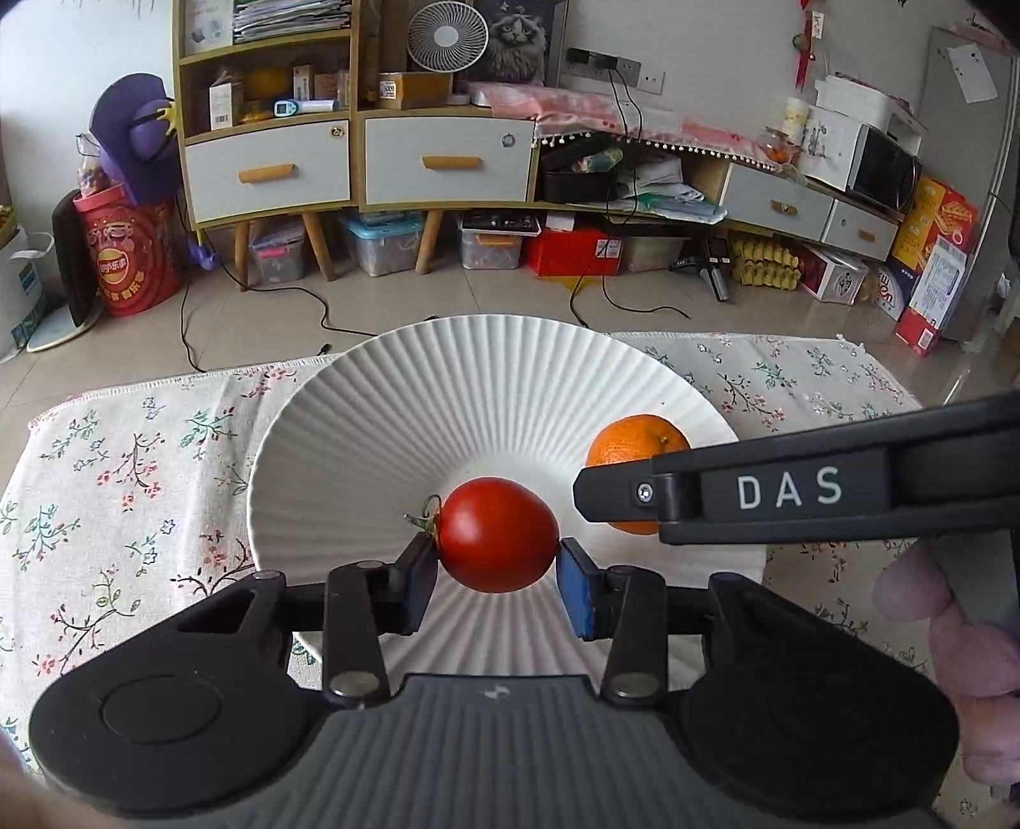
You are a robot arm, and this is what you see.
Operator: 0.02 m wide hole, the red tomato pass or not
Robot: nope
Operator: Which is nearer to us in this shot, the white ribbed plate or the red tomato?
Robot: The red tomato.
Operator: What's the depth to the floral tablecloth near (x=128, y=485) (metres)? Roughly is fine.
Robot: Maybe 0.20 m.
